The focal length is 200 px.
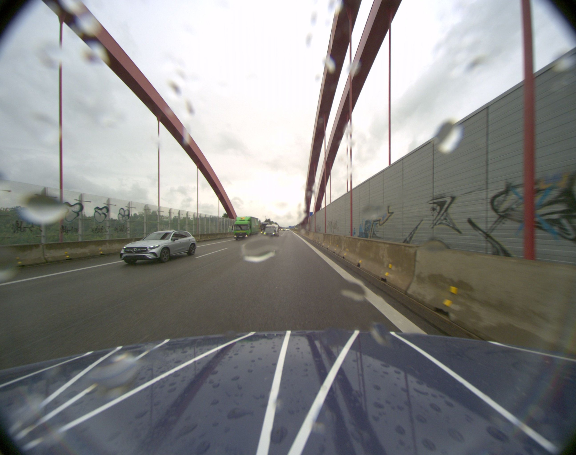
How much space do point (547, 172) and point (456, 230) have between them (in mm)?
2481

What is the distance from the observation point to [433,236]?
23.9ft

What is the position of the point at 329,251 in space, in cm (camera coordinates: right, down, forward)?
(247, 131, 1224)

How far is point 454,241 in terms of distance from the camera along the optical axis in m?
6.38

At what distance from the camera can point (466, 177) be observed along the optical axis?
5.87 m

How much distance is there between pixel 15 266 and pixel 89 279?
540cm

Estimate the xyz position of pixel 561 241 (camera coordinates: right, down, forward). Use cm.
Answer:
(502, 21, 372)

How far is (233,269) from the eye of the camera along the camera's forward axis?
8337 millimetres

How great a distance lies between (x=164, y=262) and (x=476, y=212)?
1250 cm

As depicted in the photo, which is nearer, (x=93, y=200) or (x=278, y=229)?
(x=93, y=200)

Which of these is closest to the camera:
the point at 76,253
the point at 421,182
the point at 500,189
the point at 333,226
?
the point at 500,189

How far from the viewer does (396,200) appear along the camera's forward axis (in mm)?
9950

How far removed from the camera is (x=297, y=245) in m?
18.5

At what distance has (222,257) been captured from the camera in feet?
41.3

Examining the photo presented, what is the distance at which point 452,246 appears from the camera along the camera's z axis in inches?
253

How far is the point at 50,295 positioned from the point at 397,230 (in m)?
12.7

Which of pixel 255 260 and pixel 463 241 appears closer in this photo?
pixel 463 241

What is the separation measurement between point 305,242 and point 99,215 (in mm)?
17377

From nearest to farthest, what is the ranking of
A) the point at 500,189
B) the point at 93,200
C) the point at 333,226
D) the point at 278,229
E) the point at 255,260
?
the point at 500,189 < the point at 255,260 < the point at 93,200 < the point at 333,226 < the point at 278,229

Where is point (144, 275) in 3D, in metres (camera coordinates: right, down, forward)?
(-5.57, 1.77, 7.80)

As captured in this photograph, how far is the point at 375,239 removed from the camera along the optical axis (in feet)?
40.3

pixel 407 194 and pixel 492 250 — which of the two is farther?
pixel 407 194

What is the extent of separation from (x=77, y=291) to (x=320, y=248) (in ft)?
42.6
